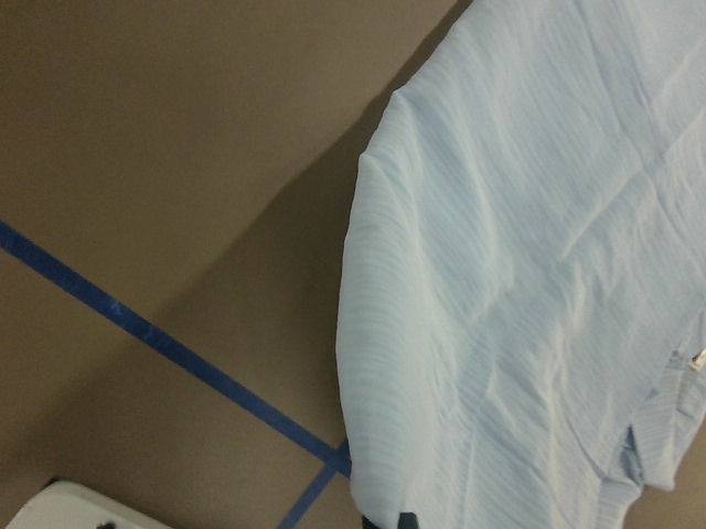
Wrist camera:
depth check: the spot at pixel [32, 73] vs the spot at pixel [510, 169], which is farther
A: the spot at pixel [510, 169]
B: the spot at pixel [32, 73]
=> A: the spot at pixel [510, 169]
Who's farther from the camera here, the spot at pixel [413, 38] or the spot at pixel [701, 514]?
A: the spot at pixel [701, 514]
B: the spot at pixel [413, 38]
=> A: the spot at pixel [701, 514]
What's the distance from my viewpoint to the spot at pixel [220, 510]?
A: 262mm
B: 442mm
C: 156mm
D: 92mm
=> A: 262mm
Along the viewing direction, how far away is the spot at pixel [372, 106]?
A: 478mm
B: 275mm
=> B: 275mm
400mm — is the spot at pixel [200, 302] closer than that to the camera?
A: Yes
B: No
=> A: Yes
Measure the spot at pixel [372, 106] to the spot at pixel [32, 73], straight line.
A: 665mm
B: 76mm
C: 157mm
D: 323mm
=> C: 157mm
